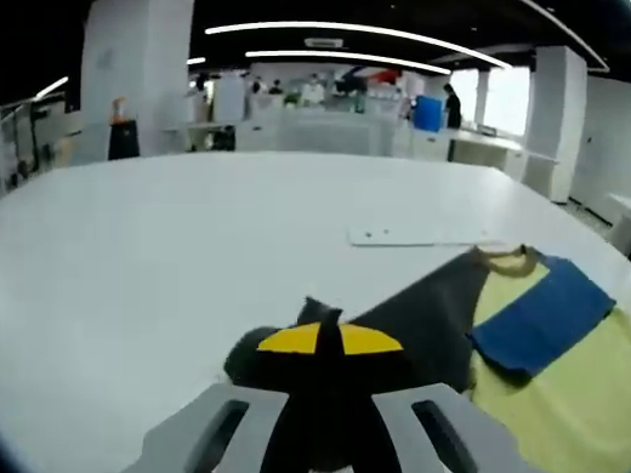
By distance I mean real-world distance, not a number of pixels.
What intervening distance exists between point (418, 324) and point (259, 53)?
6.933 meters

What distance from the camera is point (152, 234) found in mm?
373

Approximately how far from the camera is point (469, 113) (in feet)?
15.883

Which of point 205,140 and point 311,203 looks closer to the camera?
point 311,203

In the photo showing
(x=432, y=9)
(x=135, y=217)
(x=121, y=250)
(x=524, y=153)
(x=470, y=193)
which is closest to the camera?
(x=121, y=250)

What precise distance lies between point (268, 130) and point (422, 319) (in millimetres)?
2188

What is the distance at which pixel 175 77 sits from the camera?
2.206 m

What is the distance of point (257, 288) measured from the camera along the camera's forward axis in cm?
28.5

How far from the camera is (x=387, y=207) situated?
49.4 centimetres

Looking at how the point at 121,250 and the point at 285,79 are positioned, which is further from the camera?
the point at 285,79

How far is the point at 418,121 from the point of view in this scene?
2.309 metres

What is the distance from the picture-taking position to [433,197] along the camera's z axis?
55.6 cm

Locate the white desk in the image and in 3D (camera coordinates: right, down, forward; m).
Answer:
[171,258], at (-0.201, 0.034, 0.321)

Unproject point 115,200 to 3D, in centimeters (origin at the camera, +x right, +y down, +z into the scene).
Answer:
(-49.8, -7.6, 49.6)

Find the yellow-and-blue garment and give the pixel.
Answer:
[572,392]

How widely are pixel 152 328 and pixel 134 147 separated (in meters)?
2.451

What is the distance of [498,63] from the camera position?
3.572 metres

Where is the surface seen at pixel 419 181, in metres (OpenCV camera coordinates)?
(0.286, -0.150, 0.660)

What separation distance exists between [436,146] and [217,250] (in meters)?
2.343
